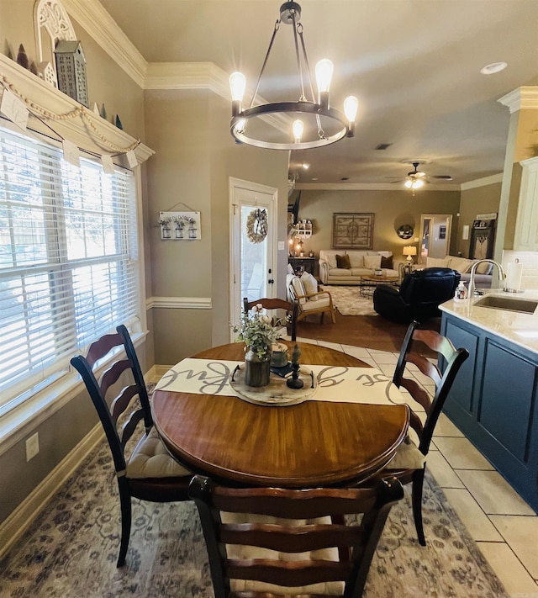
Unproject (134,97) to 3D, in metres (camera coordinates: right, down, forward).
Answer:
(-1.11, -1.66, 2.89)

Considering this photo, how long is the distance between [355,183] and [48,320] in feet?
31.2

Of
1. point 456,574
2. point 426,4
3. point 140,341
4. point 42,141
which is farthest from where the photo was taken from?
point 140,341

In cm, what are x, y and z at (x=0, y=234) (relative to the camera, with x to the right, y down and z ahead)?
(-125, -30, 163)

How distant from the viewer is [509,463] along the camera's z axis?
6.84 feet

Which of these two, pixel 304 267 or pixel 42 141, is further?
pixel 304 267

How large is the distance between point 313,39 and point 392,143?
132 inches

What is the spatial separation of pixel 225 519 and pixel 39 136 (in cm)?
197

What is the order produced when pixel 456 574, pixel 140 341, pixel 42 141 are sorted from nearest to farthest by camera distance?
pixel 456 574 < pixel 42 141 < pixel 140 341

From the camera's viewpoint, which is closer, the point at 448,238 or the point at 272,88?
the point at 272,88

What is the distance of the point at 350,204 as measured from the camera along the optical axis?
10.3m

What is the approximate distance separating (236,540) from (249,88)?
142 inches

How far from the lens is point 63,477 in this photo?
6.75 feet

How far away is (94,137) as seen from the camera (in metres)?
2.24

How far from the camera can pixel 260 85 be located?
3287mm

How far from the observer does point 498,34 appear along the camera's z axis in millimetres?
2451

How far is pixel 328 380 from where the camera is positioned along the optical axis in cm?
175

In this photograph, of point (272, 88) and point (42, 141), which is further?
point (272, 88)

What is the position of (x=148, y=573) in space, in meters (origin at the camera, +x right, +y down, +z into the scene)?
(-0.52, 1.18, 1.51)

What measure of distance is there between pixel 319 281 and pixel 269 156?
6296 millimetres

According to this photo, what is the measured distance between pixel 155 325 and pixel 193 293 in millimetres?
517

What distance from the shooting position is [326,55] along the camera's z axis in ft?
8.96

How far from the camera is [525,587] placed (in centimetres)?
148
